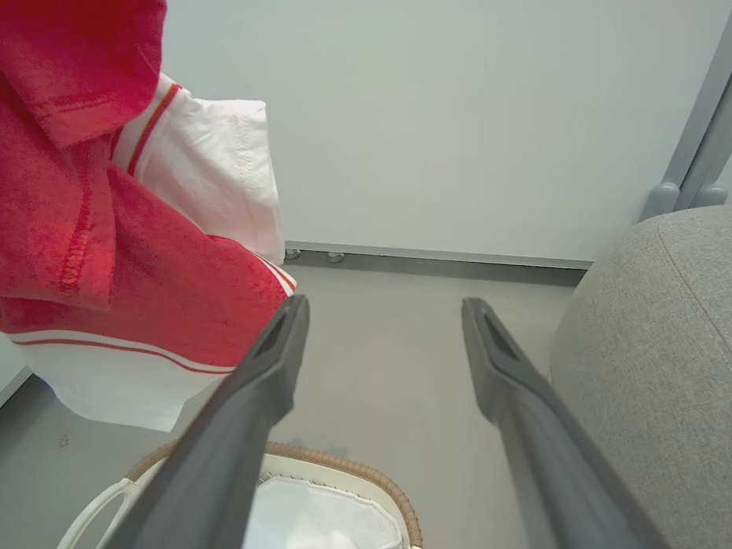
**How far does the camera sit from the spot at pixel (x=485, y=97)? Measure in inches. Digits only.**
21

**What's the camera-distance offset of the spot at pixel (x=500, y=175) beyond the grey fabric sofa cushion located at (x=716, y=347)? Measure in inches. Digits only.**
14

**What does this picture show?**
A gripper's two grey fingers reach over a grey floor, with red and white cloth on the left, a basket below and a rounded grey fabric object on the right.

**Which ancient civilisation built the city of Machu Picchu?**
The Inca built Machu Picchu in the fifteenth century.

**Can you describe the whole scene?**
Red and white fabric with striped edging hangs on the left, above a light-coloured basket holding something white. A rounded grey fabric piece stands on the right, and a plain pale panel rises behind the grey floor. Two grey gripper fingers point into the scene from the bottom.

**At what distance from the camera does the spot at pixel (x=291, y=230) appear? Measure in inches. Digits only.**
30

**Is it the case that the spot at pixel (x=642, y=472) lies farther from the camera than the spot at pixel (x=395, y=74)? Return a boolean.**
false

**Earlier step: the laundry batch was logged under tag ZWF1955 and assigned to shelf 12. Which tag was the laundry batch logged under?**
Tag ZWF1955

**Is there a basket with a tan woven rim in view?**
Yes, part of a basket with a tan rim is visible.

